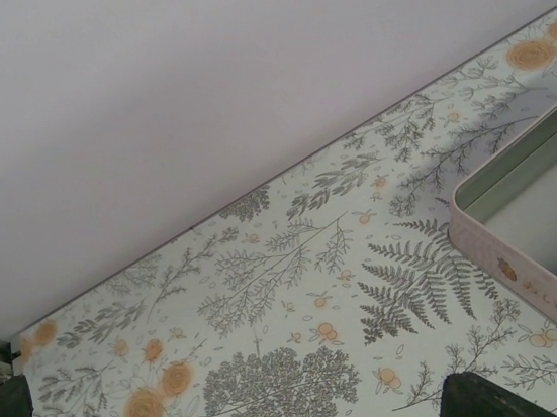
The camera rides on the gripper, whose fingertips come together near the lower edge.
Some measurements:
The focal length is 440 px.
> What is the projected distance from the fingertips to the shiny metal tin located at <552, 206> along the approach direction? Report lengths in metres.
about 0.258 metres
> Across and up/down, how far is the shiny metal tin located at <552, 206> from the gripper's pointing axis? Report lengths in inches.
right: 10.1 inches, down: 1.9 inches
